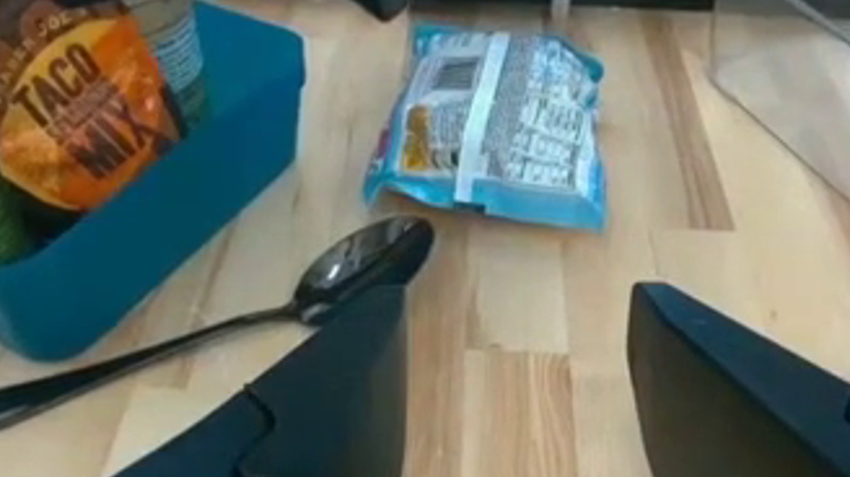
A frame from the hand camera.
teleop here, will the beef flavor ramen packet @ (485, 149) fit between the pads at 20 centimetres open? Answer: Yes.
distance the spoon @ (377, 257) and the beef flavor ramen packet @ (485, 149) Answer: 8.1 centimetres.
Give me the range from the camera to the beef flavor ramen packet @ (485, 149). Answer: 40.2 centimetres.
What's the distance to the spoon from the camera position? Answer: 35.9 centimetres.
